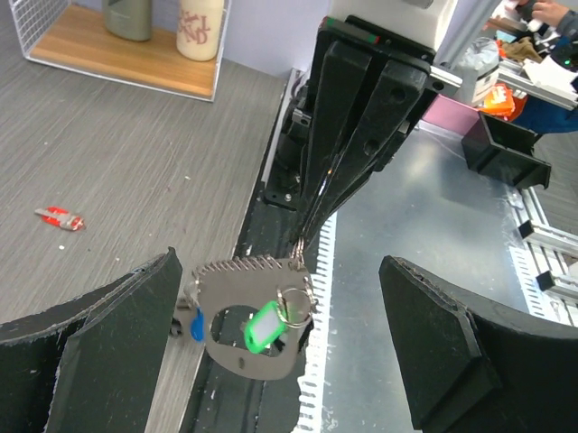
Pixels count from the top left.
(1) How far ahead, along the approach direction, is the green tag at pixel (265, 327) from the gripper fingers in centimeters? Roughly is fine.
Solution: 1 centimetre
(2) Operator question: is the green tag at pixel (265, 327) on the right of the gripper?
Solution: nope
